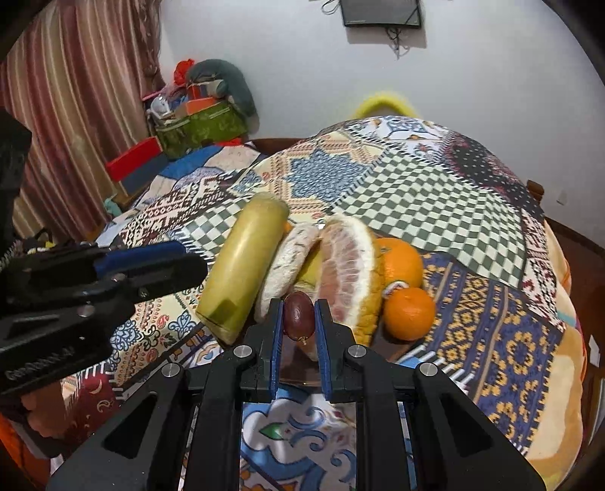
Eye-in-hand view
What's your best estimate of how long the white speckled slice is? About 9 cm.
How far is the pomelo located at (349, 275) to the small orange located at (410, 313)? About 5 cm.
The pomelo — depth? About 15 cm.
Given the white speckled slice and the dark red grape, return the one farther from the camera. The white speckled slice.
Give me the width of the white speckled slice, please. About 2 cm.
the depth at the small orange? About 13 cm.
